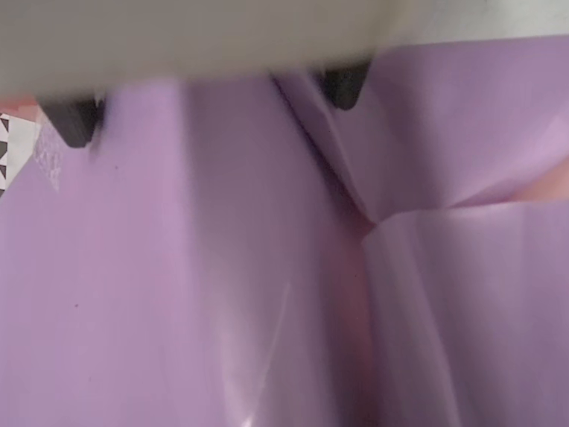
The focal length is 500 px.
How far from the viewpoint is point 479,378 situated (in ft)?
0.388

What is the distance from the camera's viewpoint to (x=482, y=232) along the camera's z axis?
0.399 feet

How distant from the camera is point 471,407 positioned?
0.386 feet

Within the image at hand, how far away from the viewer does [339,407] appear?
0.095 metres

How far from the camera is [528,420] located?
4.54 inches

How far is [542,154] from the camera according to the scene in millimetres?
124
